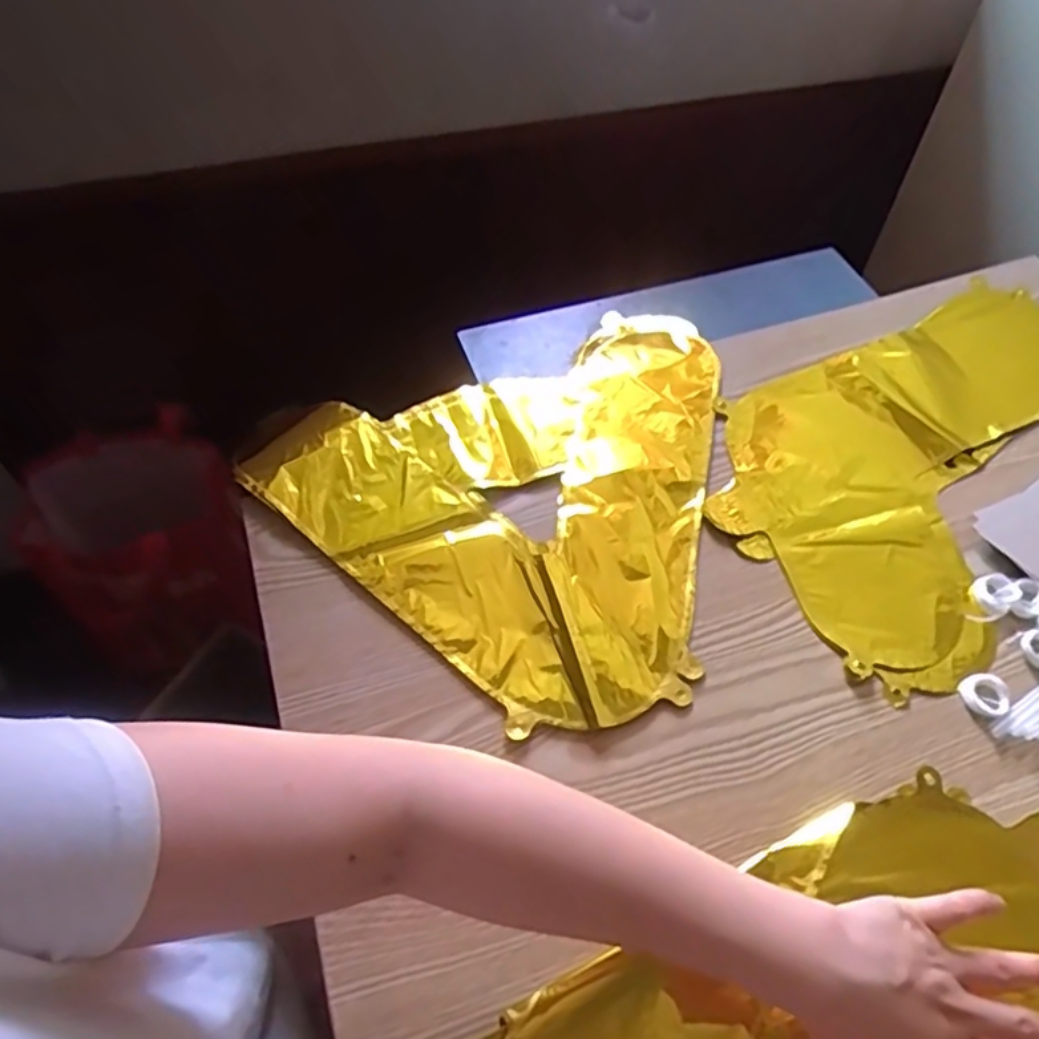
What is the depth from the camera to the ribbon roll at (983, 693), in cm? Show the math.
Edge pixels: (957, 692), (1009, 692)
Real span across the view ≈ 3.2 cm
Span in pixels = 1009 - 957 = 52 px
Focal length ≈ 770 px
Depth = focal length · real span / span in pixels = 770 · 3.2 / 52 = 47.4 cm
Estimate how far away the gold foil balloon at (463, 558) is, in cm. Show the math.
Edge pixels: (236, 479), (707, 479)
Real span across the view ≈ 35.4 cm
Span in pixels = 707 - 236 = 471 px
Depth = focal length · real span / span in pixels = 770 · 35.4 / 471 = 57.9 cm
